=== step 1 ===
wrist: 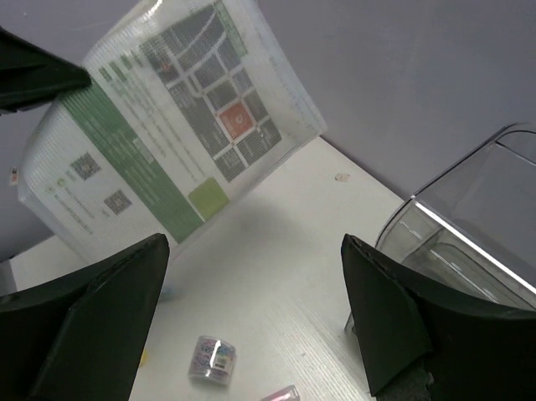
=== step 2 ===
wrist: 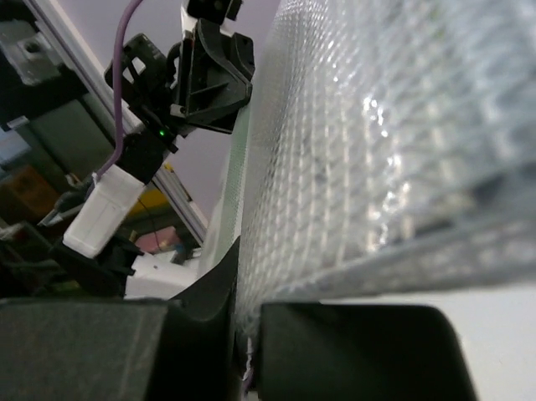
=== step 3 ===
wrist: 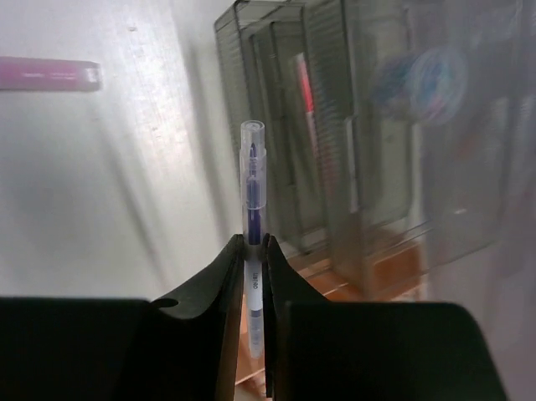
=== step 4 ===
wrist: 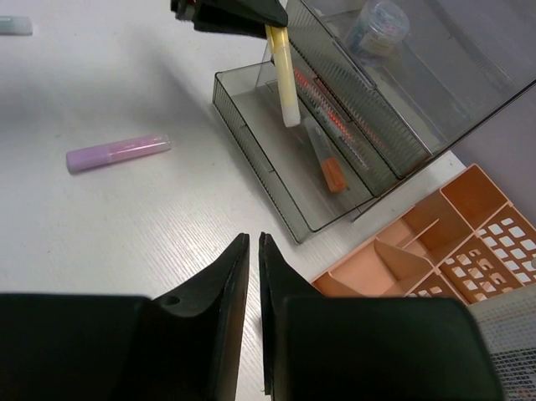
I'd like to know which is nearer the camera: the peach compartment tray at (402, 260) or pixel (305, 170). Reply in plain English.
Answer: That's the peach compartment tray at (402, 260).
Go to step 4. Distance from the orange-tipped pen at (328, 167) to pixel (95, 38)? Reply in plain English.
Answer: It comes to 38 centimetres.
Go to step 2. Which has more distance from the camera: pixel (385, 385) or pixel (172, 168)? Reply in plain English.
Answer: Looks like pixel (172, 168).
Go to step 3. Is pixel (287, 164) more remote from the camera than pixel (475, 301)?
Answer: no
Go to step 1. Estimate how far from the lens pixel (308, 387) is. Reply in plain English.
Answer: I'd estimate 47 centimetres.
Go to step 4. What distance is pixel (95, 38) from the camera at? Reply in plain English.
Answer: Looks like 47 centimetres.
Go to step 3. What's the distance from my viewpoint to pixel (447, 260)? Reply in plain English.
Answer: The camera is 51 centimetres from pixel (447, 260).
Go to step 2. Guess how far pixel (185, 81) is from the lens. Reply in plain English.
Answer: I'd say 33 centimetres.
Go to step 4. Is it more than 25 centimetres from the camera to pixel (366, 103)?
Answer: yes
